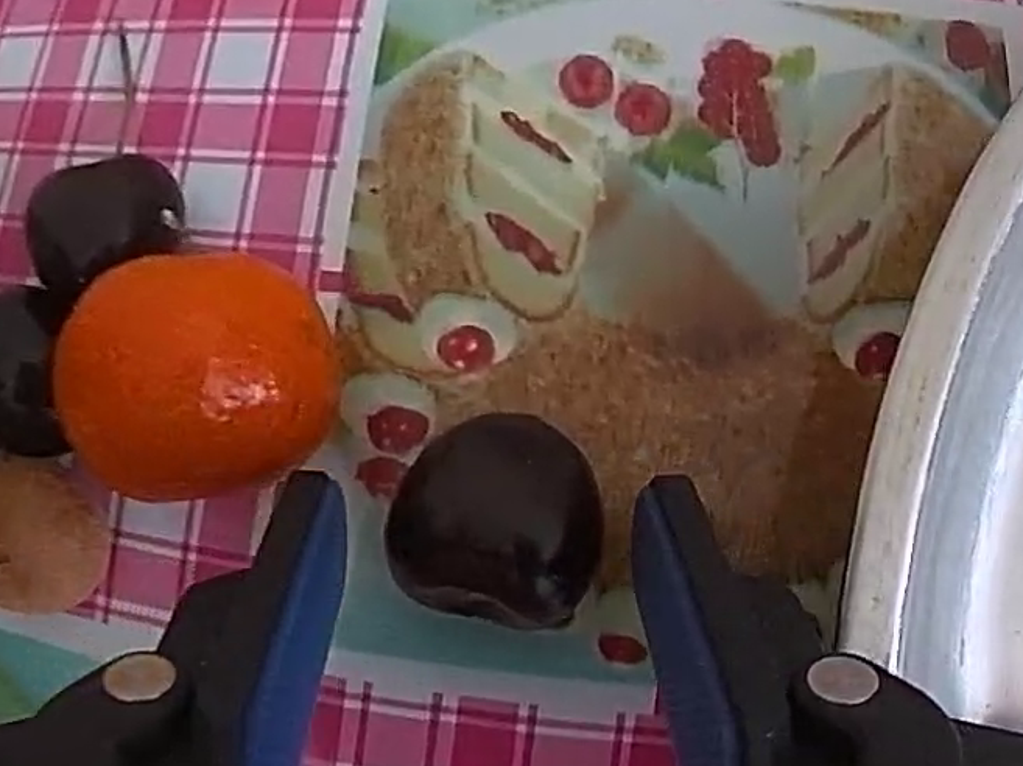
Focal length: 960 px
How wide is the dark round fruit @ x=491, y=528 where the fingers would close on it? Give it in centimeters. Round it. 3cm.
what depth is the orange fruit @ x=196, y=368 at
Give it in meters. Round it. 0.12m.
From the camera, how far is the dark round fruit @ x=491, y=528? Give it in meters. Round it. 0.12m.
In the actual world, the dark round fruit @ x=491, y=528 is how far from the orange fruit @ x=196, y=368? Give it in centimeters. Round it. 4cm.
